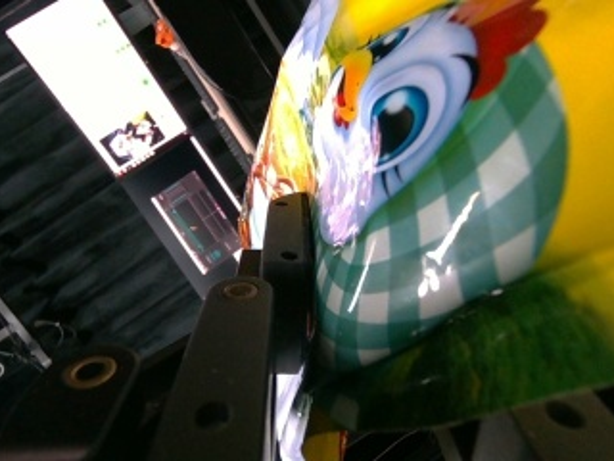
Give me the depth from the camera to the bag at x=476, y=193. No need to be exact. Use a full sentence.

The bag at x=476, y=193 is at a depth of 6 centimeters.

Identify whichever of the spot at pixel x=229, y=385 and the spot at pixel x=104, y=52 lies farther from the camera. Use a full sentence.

Comparing the spot at pixel x=229, y=385 with the spot at pixel x=104, y=52, the object at greater depth is the spot at pixel x=104, y=52.

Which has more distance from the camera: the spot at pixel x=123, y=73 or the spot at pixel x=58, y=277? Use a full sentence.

Of the spot at pixel x=58, y=277 and the spot at pixel x=123, y=73, the one sitting further away is the spot at pixel x=58, y=277.

